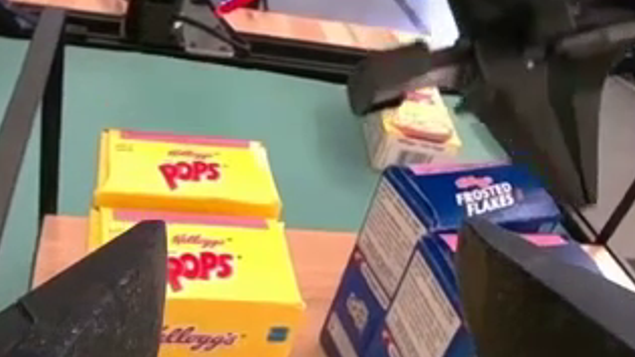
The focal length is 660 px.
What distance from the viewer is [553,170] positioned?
0.329m

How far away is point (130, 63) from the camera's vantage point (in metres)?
0.632

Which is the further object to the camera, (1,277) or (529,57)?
(1,277)

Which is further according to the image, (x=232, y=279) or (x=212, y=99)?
(x=212, y=99)

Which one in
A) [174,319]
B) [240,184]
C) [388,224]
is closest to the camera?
[174,319]

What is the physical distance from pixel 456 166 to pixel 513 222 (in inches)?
1.46

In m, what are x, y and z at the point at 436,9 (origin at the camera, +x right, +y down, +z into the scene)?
(0.607, -0.877, 3.406)

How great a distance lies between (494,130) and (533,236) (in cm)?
8.7

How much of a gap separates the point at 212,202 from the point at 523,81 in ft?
0.537

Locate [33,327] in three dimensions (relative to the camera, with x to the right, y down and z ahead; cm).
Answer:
(-3.0, 1.6, 6.8)

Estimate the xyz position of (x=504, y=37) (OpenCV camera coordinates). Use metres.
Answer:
(0.090, -0.068, 0.322)

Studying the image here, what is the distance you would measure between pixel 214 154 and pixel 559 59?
0.580ft

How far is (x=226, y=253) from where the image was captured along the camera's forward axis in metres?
0.222

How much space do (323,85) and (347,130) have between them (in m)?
0.084

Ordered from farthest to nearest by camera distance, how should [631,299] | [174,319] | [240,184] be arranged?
1. [240,184]
2. [174,319]
3. [631,299]

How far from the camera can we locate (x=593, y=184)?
32.8cm

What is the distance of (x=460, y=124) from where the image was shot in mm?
714

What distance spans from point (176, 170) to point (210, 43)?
1.498 ft

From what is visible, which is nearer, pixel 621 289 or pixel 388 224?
pixel 621 289

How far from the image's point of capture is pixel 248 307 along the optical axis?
214 mm

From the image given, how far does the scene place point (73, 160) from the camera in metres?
0.493

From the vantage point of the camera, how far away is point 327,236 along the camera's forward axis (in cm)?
44.0

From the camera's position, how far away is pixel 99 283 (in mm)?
80
